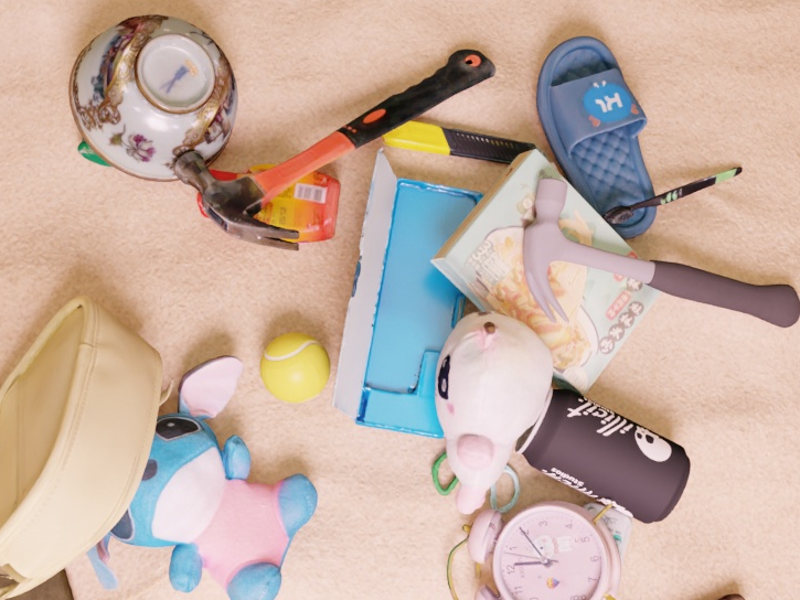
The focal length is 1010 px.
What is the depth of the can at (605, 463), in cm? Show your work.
Edge pixels: (537, 422), (681, 494)
Physical span ≈ 15.0 cm
Span in pixels = √((681 − 537)² + (494 − 422)²) = 161 px
Depth = focal length × physical span ÷ span in pixels = 1010 × 15.0 ÷ 161 = 94.1 cm
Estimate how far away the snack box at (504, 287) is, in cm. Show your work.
Edge pixels: (479, 201), (632, 332)
Physical span ≈ 19.2 cm
Span in pixels = √((632 − 479)² + (332 − 201)²) = 201 px
Depth = focal length × physical span ÷ span in pixels = 1010 × 19.2 ÷ 201 = 96.5 cm
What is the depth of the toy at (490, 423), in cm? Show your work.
Edge pixels: (552, 357), (455, 503)
Physical span ≈ 15.6 cm
Span in pixels = √((552 − 455)² + (503 − 357)²) = 175 px
Depth = focal length × physical span ÷ span in pixels = 1010 × 15.6 ÷ 175 = 90.0 cm
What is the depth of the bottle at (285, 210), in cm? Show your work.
Edge pixels: (215, 176), (336, 179)
Physical span ≈ 11.7 cm
Span in pixels = √((336 − 215)² + (179 − 176)²) = 121 px
Depth = focal length × physical span ÷ span in pixels = 1010 × 11.7 ÷ 121 = 97.7 cm
